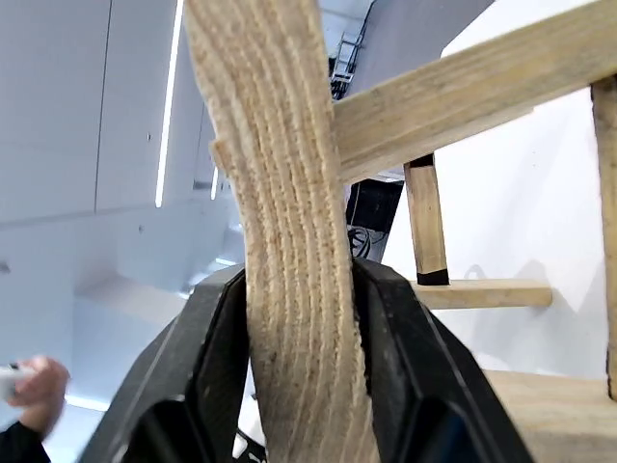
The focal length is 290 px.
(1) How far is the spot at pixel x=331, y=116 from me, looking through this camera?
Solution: About 75 mm from the camera.
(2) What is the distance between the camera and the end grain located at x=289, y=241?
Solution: Its depth is about 75 mm.
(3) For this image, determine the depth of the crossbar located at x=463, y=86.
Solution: The depth is 87 mm.
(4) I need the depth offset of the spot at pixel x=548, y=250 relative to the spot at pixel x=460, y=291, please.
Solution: It's 49 mm deeper.
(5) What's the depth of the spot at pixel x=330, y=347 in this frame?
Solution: Depth: 72 mm.
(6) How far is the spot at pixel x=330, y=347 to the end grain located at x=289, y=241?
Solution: Somewhere around 28 mm.
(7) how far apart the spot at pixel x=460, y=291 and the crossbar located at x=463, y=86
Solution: Around 193 mm.
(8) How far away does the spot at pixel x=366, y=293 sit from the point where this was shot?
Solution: Roughly 73 mm.
